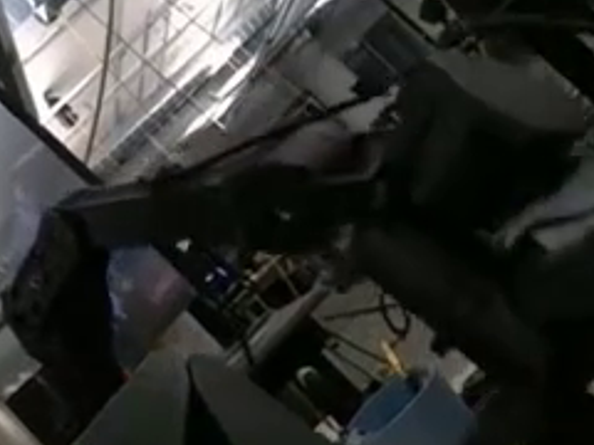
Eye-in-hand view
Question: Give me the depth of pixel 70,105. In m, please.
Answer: 4.775m.

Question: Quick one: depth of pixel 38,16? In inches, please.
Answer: 139.3in.

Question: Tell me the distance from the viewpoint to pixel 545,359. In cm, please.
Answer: 40.7cm.

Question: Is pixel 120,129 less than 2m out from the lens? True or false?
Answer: False.

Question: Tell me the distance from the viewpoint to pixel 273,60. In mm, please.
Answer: 5209mm.

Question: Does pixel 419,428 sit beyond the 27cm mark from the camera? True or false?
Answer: True.

